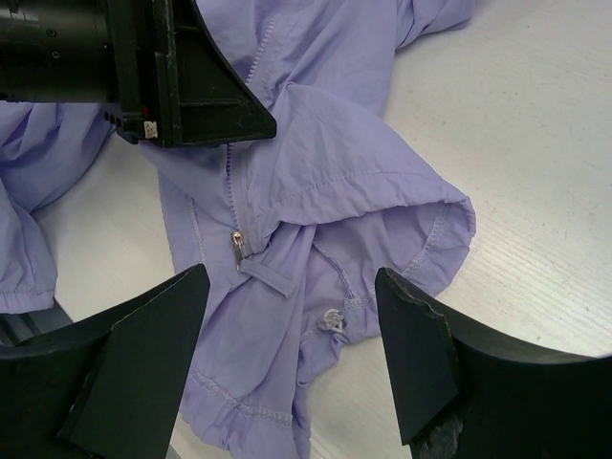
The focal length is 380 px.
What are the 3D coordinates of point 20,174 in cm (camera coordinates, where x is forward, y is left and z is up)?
(31.1, 24.0, 5.1)

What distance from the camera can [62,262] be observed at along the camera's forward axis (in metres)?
0.302

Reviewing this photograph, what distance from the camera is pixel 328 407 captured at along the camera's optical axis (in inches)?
8.80

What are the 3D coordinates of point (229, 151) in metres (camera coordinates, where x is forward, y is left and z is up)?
(0.270, 0.055, 0.060)

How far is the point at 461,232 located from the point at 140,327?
205 mm

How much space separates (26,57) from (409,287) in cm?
19.3

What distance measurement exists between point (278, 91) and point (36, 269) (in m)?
0.227

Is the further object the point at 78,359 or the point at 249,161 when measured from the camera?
the point at 249,161

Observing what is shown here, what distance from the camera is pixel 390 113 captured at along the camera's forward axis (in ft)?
0.968

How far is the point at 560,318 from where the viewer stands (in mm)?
217

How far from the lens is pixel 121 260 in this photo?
0.291 m

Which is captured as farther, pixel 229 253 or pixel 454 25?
pixel 454 25

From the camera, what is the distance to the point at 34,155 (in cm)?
30.9

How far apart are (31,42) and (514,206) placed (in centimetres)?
28.2

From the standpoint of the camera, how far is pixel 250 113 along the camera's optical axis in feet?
0.792

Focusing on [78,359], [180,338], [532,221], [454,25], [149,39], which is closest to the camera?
[78,359]

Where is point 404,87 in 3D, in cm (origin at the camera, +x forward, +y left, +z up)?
(30.2, -7.9, 12.0)

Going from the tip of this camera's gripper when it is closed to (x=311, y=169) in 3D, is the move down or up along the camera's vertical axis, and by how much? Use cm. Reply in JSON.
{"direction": "up", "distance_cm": 6.0}

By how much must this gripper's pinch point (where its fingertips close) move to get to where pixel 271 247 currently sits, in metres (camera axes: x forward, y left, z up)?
(0.101, 0.017, 0.009)

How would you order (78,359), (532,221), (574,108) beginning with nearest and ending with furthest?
(78,359), (532,221), (574,108)

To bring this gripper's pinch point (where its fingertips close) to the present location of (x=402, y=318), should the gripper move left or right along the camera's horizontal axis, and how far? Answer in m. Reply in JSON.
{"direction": "right", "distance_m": 0.036}

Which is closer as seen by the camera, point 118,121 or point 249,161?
point 118,121

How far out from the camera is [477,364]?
66 millimetres

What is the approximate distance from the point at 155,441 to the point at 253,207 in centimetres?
17.5

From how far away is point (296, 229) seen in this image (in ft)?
0.811

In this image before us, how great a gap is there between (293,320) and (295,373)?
0.104 ft

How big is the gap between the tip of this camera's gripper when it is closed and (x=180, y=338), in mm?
48
